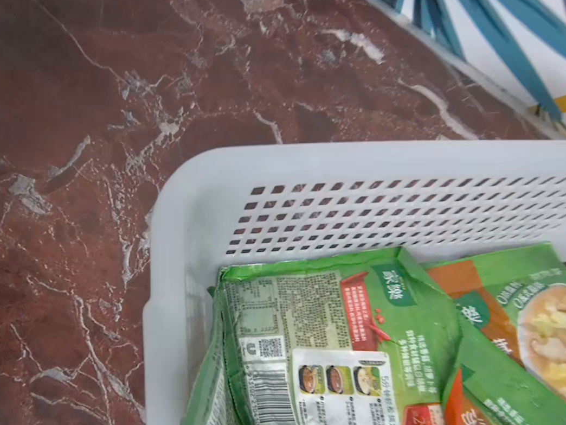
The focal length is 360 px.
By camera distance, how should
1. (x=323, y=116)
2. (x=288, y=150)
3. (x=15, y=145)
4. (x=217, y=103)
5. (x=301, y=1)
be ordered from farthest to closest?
(x=301, y=1)
(x=323, y=116)
(x=217, y=103)
(x=15, y=145)
(x=288, y=150)

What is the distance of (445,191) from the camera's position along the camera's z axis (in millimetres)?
229

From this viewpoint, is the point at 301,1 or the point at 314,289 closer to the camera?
the point at 314,289

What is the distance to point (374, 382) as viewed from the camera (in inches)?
9.53

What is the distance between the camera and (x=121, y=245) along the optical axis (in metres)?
0.23

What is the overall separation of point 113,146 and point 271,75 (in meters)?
0.14

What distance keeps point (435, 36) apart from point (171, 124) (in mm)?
269

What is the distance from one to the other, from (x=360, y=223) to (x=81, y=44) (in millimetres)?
233

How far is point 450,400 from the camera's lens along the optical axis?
236 mm

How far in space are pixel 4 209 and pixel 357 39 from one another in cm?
30.9

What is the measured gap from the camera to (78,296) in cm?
21.6

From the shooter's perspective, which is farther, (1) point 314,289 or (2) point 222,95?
(2) point 222,95

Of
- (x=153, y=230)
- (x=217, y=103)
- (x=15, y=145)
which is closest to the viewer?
(x=153, y=230)

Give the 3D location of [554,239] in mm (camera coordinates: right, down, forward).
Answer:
(201, 23, 334)

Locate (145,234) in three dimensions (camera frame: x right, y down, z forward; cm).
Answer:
(-9.7, 1.4, 24.3)

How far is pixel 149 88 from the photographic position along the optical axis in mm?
271

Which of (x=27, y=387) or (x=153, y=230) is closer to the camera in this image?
(x=153, y=230)

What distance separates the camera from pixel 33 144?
9.04 inches

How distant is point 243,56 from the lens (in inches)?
12.03

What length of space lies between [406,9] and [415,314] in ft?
0.89

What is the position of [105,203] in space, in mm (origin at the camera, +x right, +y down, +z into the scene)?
(-124, -7, 238)

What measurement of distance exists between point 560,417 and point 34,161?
0.37 m

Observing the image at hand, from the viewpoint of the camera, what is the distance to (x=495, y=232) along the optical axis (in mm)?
306
